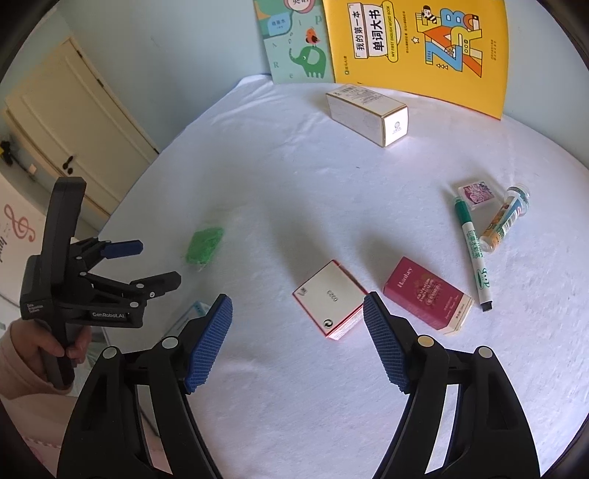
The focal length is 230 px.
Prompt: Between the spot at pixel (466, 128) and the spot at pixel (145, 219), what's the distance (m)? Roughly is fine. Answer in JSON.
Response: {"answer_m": 0.54}

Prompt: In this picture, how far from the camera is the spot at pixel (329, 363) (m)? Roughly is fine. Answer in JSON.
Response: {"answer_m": 0.16}

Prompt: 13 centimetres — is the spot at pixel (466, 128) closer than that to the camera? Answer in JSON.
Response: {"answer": false}

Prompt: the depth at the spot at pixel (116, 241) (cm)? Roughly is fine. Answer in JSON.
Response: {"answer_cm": 34}

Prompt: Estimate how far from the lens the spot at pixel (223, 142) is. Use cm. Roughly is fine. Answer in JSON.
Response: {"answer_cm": 37}

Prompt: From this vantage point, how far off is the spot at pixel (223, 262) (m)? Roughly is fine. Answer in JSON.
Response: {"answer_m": 0.24}

